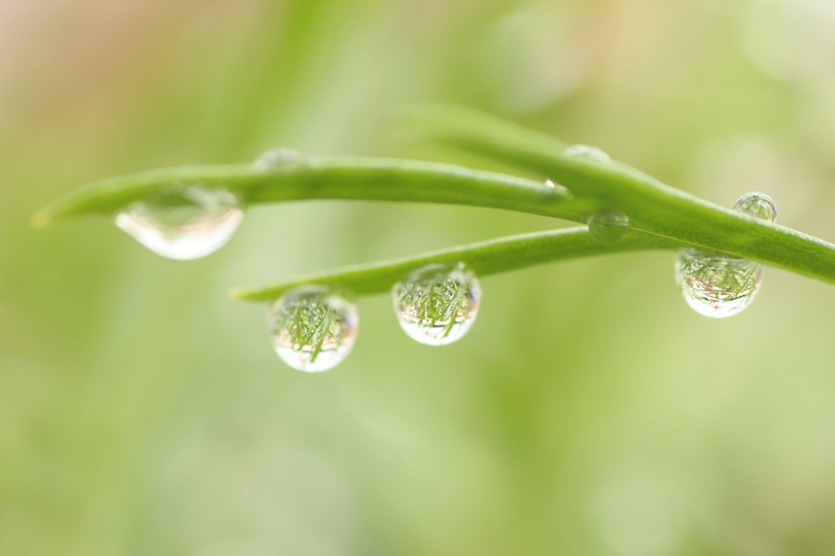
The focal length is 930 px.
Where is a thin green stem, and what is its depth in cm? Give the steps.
Position in the image: (329, 186)
Endpoints: (45, 207), (592, 203)
Span in the image = √((592 − 45)² + (207 − 203)²) = 547 px
Physical span ≈ 1.3 cm
Depth = focal length × physical span ÷ span in the image = 930 × 1.3 ÷ 547 = 2.2 cm
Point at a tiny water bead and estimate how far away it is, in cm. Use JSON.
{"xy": [183, 220], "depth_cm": 2.5}
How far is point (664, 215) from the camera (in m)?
0.022
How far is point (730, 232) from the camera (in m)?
0.023
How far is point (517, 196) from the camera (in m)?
0.023
